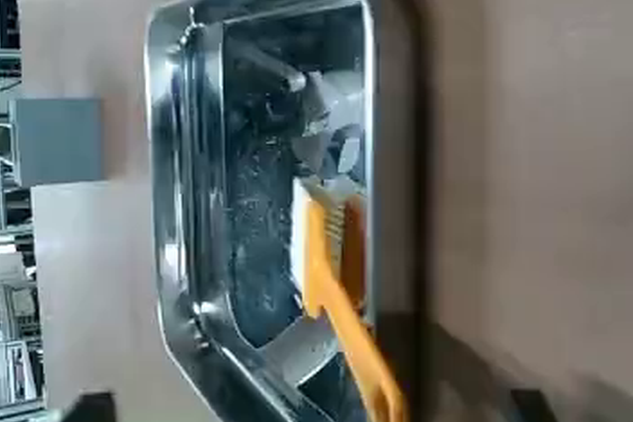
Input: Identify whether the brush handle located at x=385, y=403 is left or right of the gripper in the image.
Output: right
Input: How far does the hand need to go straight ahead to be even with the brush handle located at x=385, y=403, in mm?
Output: 18 millimeters
